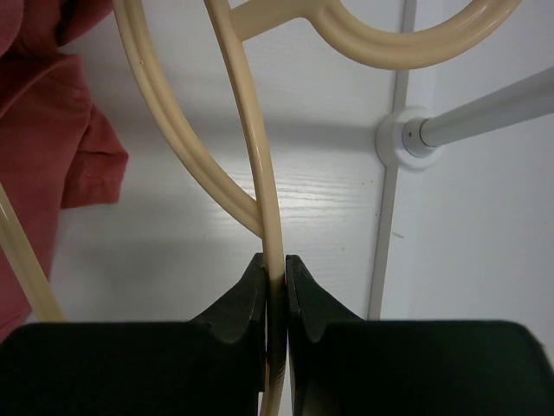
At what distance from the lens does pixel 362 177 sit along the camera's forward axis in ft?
1.041

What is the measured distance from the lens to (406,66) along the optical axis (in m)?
0.104

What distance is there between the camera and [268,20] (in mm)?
106

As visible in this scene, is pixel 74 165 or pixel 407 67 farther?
pixel 74 165

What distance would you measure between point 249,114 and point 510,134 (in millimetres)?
363

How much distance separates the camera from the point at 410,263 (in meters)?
0.311

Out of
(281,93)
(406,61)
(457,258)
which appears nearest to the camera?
(406,61)

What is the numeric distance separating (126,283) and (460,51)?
0.859 ft

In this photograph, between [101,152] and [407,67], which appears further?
[101,152]

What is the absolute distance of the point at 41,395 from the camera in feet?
0.098

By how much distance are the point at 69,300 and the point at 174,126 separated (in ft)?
0.700

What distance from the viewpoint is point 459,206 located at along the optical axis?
13.59 inches

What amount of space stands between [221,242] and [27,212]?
0.136 m

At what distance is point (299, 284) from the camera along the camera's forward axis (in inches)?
4.17

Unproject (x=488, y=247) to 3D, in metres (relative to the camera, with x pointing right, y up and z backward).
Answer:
(0.216, -0.037, -0.355)

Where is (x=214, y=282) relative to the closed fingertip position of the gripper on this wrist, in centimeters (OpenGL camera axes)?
(-5.5, -3.7, -13.4)

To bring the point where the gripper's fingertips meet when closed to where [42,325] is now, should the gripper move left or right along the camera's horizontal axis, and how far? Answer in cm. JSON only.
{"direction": "left", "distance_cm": 2.2}

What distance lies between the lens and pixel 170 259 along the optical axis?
0.897 ft

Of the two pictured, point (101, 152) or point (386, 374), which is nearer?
point (386, 374)

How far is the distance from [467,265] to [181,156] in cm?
33.2

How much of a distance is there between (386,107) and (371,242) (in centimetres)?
12.9

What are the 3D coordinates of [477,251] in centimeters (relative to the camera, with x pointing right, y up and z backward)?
(20.2, -4.1, -35.2)

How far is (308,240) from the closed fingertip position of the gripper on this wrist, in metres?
0.157

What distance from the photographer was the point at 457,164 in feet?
1.130

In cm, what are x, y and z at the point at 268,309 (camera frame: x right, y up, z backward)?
(-0.5, -3.3, -11.5)

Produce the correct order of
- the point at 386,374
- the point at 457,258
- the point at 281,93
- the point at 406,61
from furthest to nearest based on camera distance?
1. the point at 457,258
2. the point at 281,93
3. the point at 406,61
4. the point at 386,374

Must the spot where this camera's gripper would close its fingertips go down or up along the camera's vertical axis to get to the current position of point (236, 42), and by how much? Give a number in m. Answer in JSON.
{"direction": "up", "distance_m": 0.075}
